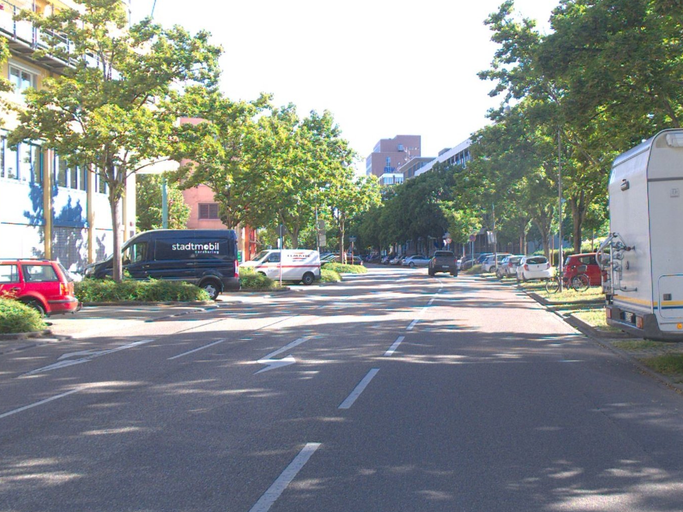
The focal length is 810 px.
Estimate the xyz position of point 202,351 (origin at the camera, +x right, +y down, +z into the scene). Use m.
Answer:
(-2.40, 1.57, 14.26)

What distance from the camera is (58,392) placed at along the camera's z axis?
33.1 ft

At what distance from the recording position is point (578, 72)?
703 inches

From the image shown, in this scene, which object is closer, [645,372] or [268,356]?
[645,372]

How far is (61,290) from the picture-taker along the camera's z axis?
61.9ft

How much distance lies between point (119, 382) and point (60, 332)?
26.3ft

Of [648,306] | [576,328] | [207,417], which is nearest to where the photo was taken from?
[207,417]

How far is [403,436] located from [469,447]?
0.63 m

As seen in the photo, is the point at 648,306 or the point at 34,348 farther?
the point at 34,348

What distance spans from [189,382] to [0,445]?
3.46 m

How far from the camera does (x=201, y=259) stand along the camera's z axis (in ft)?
95.8

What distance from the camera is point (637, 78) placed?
45.5 feet

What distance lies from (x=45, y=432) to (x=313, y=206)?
151ft

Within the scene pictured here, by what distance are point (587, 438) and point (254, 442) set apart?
2826 mm

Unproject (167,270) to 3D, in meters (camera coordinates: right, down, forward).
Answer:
(-6.07, 0.48, 28.88)

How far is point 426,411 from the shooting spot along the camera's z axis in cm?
793

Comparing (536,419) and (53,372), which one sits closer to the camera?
(536,419)

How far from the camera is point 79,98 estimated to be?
80.1 ft

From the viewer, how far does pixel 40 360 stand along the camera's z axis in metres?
13.8

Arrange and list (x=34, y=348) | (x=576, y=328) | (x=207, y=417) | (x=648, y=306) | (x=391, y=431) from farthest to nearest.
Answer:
(x=576, y=328) > (x=34, y=348) > (x=648, y=306) > (x=207, y=417) > (x=391, y=431)

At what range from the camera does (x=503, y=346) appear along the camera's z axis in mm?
13845

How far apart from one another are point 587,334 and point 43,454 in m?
11.9

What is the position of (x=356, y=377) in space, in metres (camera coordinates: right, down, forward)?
(0.19, 1.46, 10.23)
